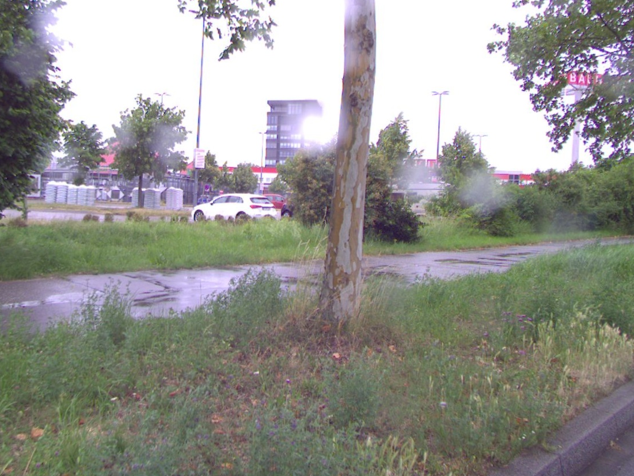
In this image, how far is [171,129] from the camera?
35680mm

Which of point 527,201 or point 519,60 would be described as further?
point 527,201

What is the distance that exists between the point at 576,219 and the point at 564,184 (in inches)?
81.2

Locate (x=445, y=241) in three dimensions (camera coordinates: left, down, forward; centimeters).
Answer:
(-402, 7, 1939)

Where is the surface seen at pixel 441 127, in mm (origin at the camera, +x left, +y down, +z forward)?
(-12330, -10882, 60194)

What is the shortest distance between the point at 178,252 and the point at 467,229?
13.3 meters

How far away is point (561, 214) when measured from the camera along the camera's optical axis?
30368mm

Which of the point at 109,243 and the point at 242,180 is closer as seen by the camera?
the point at 109,243

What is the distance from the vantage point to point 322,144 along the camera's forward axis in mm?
18654

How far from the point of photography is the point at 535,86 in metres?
18.0

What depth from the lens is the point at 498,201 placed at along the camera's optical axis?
24845 millimetres

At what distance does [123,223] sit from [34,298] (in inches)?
346

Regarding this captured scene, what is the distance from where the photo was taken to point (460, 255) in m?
16.7

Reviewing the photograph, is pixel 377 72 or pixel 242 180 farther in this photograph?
pixel 242 180

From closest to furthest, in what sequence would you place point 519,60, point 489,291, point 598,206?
1. point 489,291
2. point 519,60
3. point 598,206

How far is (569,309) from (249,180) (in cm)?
7207

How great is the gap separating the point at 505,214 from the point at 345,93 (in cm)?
2117

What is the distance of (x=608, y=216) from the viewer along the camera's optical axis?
32791 millimetres

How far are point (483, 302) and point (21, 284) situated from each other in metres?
6.59

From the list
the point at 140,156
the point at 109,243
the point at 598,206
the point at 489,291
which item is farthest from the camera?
the point at 140,156

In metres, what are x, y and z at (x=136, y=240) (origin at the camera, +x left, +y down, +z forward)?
(4.76, 0.07, 14.55)

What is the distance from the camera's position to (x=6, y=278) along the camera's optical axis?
27.7ft

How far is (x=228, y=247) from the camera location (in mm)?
12836
